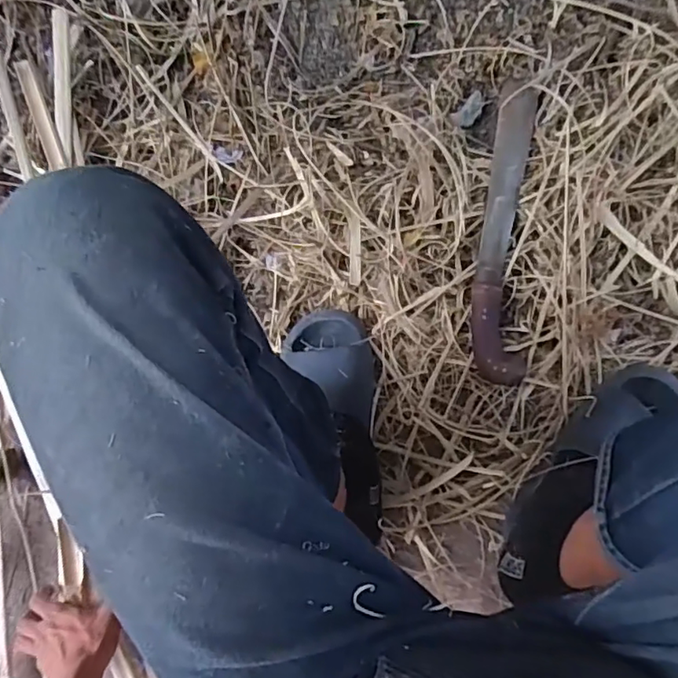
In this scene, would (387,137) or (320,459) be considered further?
(387,137)

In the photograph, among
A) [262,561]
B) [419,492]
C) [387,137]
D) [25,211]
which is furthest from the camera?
[387,137]

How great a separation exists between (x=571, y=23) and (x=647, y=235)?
0.287 metres

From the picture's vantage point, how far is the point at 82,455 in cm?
27.7

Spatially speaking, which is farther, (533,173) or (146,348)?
(533,173)

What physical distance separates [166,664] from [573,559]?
41.0cm

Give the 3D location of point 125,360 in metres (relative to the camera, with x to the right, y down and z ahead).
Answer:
(-0.105, 0.011, 0.274)

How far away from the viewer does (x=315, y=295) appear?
30.50 inches

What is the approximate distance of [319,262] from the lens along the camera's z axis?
2.492 ft

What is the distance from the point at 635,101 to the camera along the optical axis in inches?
28.18

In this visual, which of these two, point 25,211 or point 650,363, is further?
point 650,363

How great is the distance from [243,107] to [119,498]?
63.0 centimetres

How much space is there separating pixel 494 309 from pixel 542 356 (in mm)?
90

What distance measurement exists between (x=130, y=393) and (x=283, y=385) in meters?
0.173

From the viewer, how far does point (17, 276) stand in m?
0.261

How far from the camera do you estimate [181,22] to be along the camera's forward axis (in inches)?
31.88

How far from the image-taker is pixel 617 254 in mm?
741

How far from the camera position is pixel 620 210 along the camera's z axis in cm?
74.7

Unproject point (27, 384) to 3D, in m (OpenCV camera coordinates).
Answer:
(-0.155, 0.023, 0.274)

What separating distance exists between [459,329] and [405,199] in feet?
0.612

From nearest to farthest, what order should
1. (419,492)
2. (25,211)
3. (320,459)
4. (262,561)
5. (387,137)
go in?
(25,211), (262,561), (320,459), (419,492), (387,137)

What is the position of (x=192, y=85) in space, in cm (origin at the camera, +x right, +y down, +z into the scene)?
(-21.0, -36.0, 79.9)

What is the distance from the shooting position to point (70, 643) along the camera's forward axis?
623mm
